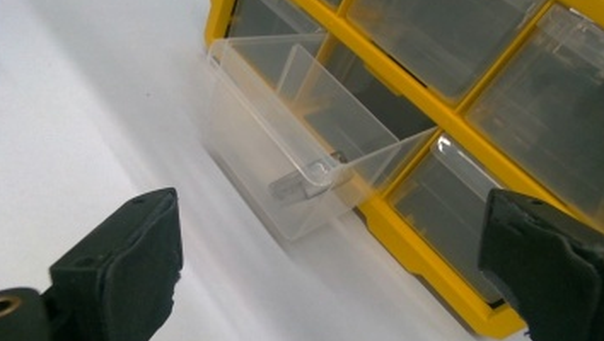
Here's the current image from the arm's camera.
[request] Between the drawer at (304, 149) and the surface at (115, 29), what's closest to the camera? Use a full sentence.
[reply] In the depth comparison of the drawer at (304, 149) and the surface at (115, 29), the closer one is the drawer at (304, 149).
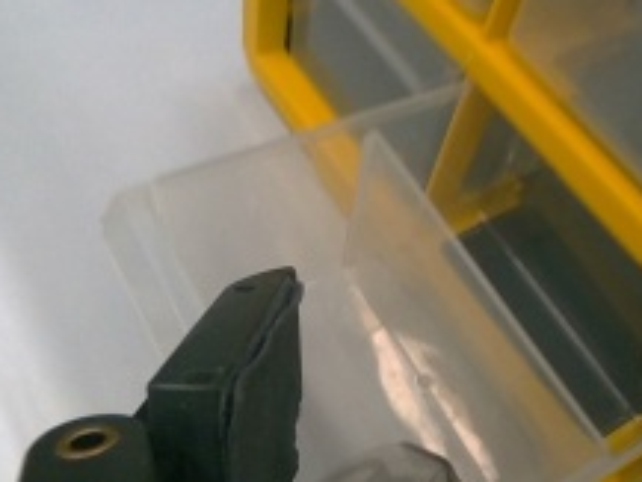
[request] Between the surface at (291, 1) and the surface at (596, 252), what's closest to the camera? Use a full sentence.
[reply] In the depth comparison of the surface at (291, 1) and the surface at (596, 252), the closer one is the surface at (596, 252).
